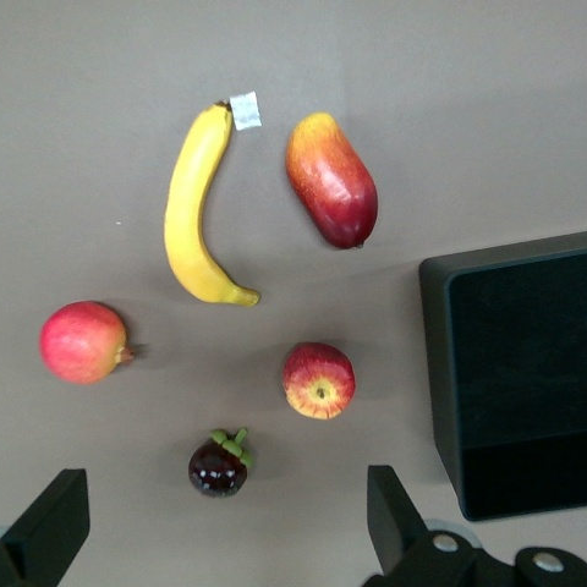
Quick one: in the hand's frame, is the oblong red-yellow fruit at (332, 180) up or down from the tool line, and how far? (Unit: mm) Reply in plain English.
The TCP, moving up or down in the end effector's frame to center on the oblong red-yellow fruit at (332, 180), needs to go 141 mm up.
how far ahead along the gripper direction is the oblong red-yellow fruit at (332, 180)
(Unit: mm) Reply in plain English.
The forward distance from the fingertips along the tool axis to the oblong red-yellow fruit at (332, 180) is 247 mm.
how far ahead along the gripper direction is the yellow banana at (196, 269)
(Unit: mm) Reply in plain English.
The forward distance from the fingertips along the tool axis to the yellow banana at (196, 269) is 284 mm.
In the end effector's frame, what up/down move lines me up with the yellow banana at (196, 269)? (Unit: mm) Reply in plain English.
The up/down move of the end effector in its own frame that lines it up with the yellow banana at (196, 269) is 65 mm up.
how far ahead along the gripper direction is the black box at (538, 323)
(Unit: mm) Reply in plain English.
The forward distance from the fingertips along the tool axis to the black box at (538, 323) is 323 mm.
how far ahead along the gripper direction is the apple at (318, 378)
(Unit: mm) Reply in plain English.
The forward distance from the fingertips along the tool axis to the apple at (318, 378) is 272 mm.
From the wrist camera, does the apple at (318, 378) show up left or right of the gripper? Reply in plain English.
To center on the apple at (318, 378), the arm must translate right.
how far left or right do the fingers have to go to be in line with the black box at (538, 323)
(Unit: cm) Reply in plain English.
The left-right offset of the black box at (538, 323) with respect to the end effector is 29.6 cm to the right.
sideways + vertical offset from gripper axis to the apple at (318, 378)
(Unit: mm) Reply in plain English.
Aligning the claw with the apple at (318, 378) in the tool frame takes 63 mm to the right and 35 mm down.
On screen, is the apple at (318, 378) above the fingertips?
Yes.
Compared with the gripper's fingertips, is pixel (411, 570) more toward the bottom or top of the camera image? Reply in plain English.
Pixel (411, 570) is closer to the bottom edge than the gripper's fingertips.
